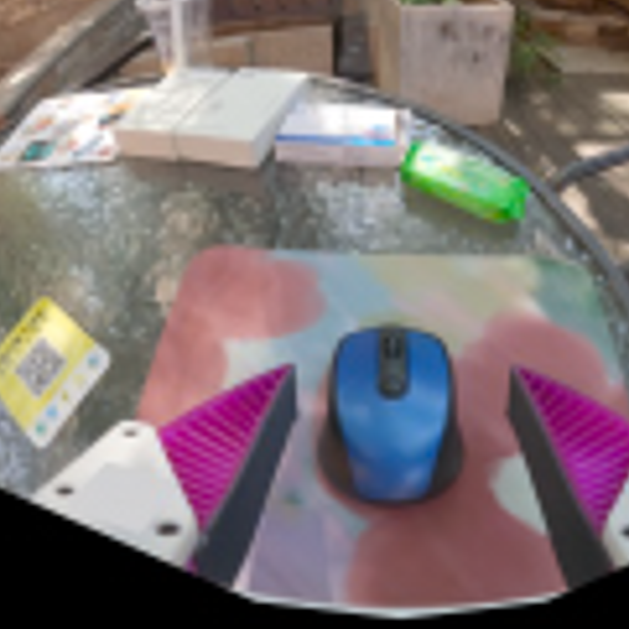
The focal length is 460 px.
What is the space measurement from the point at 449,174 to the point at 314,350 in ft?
0.511

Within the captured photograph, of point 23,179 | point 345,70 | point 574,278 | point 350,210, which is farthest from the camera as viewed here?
point 345,70

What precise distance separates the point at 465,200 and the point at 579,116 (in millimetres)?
1845

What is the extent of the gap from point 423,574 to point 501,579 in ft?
0.111

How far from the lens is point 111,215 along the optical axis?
12.99 inches

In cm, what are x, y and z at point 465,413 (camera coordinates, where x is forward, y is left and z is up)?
(21.3, -7.1, -5.1)

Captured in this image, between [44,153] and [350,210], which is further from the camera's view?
[44,153]

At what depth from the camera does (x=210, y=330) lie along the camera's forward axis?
10.19 inches

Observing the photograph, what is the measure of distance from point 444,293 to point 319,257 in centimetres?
8.0

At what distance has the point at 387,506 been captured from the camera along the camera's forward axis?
0.627 feet

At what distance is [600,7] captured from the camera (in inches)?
87.24

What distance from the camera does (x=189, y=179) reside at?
1.138 ft

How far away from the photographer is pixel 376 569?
17.4 cm

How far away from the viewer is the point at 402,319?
250mm

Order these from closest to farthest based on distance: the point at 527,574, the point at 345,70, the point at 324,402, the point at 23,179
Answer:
the point at 527,574 < the point at 324,402 < the point at 23,179 < the point at 345,70

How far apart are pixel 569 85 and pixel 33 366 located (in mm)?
2390

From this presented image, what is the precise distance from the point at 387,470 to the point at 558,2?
3535 mm

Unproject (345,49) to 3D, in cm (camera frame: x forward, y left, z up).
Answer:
(66.9, -4.0, 43.9)

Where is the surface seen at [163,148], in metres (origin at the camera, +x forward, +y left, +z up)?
(0.358, 0.135, 0.134)

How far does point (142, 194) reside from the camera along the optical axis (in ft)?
1.117

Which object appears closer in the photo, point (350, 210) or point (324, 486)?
point (324, 486)

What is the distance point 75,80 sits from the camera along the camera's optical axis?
1644 mm

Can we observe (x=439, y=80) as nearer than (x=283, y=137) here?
No
